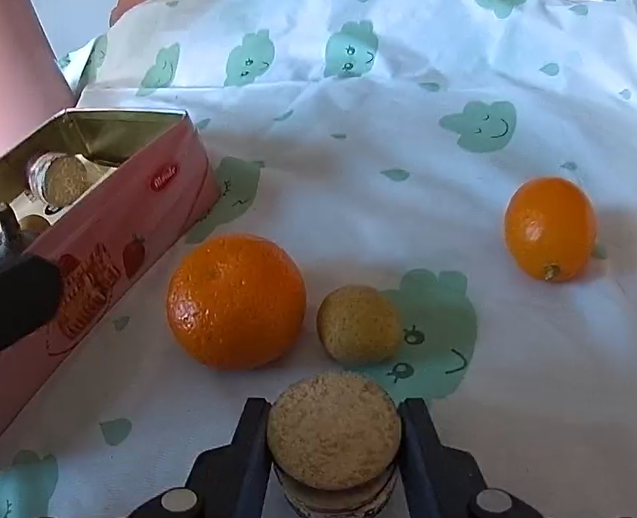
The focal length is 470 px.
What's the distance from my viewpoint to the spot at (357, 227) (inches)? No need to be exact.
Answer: ~8 in.
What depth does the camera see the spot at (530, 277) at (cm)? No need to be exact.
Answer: ~16 cm.
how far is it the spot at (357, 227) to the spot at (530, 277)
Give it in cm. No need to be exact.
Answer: ~7 cm.
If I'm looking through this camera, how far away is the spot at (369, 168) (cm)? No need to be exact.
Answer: ~23 cm.
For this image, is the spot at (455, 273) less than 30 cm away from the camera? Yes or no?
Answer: Yes.
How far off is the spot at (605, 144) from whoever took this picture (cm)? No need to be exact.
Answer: ~22 cm.
